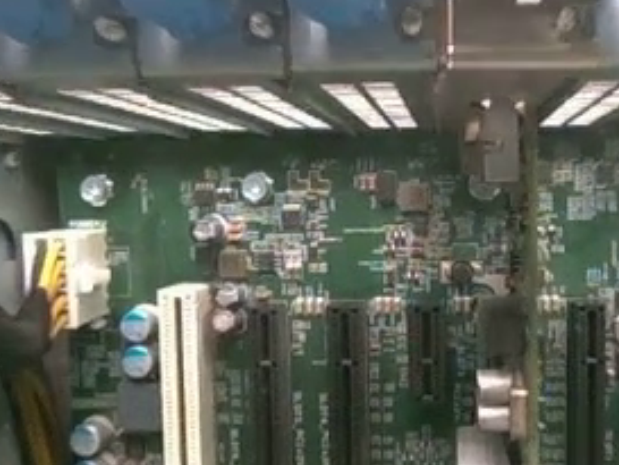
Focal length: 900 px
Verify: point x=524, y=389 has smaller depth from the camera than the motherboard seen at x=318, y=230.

Yes

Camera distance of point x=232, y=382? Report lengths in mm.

238

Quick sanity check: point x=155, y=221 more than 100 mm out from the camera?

Yes

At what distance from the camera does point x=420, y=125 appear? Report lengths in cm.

21.4

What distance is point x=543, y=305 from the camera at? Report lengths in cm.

22.4

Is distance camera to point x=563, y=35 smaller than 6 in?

Yes

